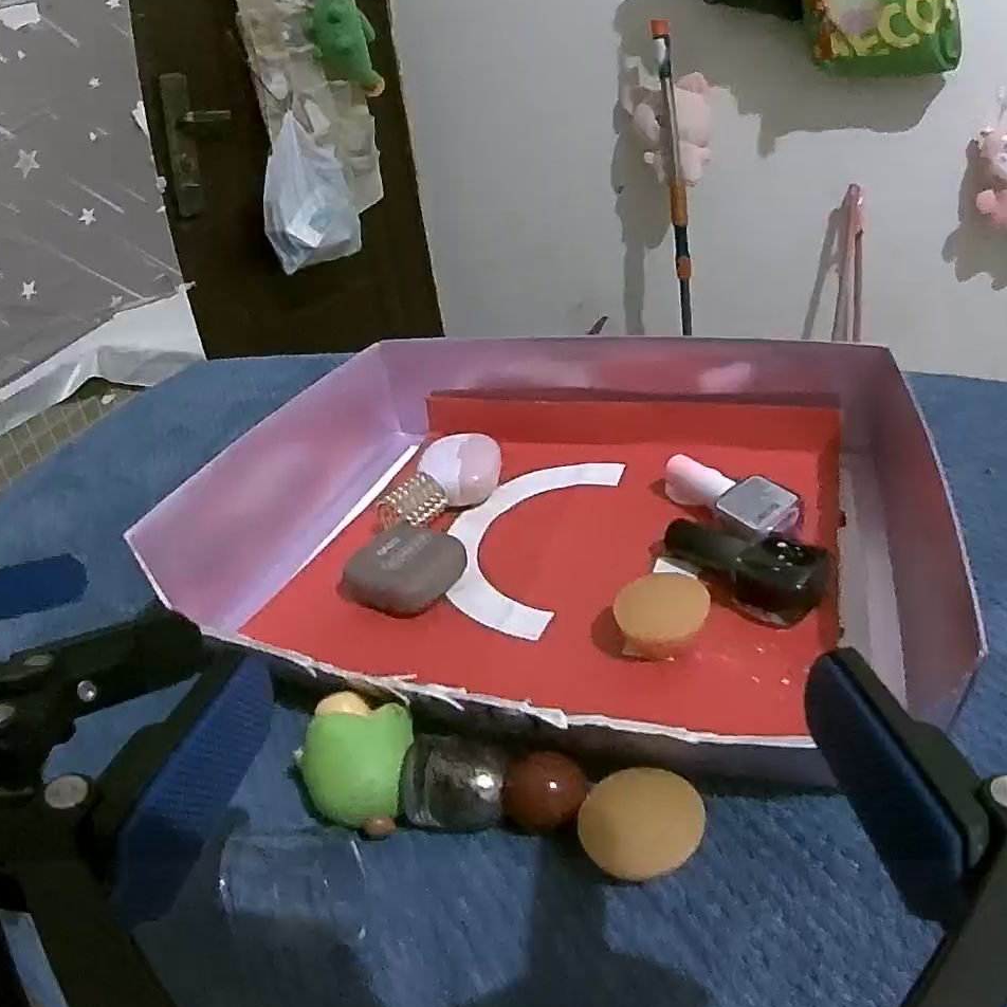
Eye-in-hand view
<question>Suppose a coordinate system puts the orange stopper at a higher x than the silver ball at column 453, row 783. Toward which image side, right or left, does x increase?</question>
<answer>right</answer>
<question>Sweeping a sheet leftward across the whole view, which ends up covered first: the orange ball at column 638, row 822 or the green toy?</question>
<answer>the orange ball</answer>
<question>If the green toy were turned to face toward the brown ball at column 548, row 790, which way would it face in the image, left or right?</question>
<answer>right</answer>
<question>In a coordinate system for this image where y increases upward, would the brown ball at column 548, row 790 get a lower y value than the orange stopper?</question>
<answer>yes</answer>
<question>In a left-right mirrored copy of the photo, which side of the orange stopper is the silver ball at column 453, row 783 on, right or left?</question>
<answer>right</answer>
